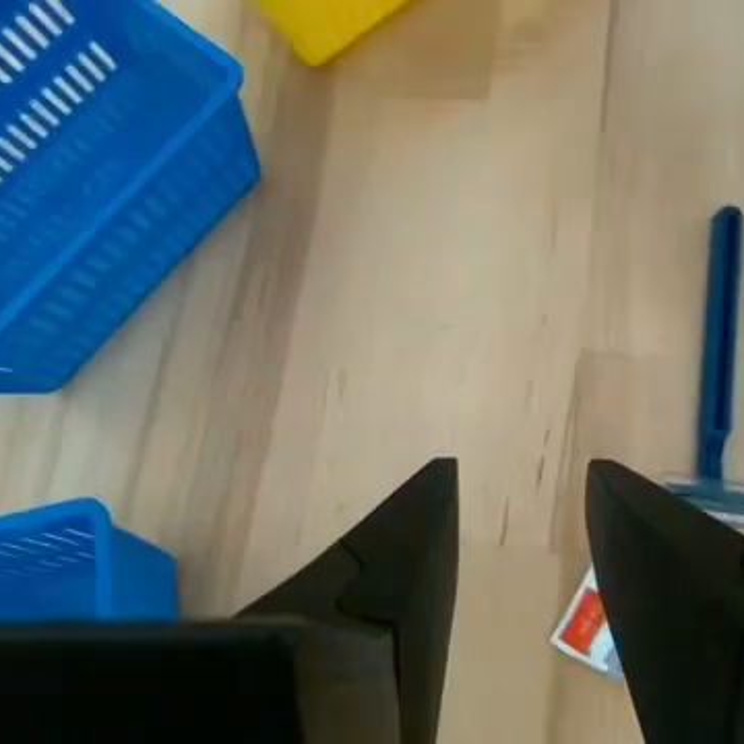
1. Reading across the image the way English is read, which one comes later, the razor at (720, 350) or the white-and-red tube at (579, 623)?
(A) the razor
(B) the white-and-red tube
(A)
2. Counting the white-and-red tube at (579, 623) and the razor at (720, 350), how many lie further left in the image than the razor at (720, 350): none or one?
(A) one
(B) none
(A)
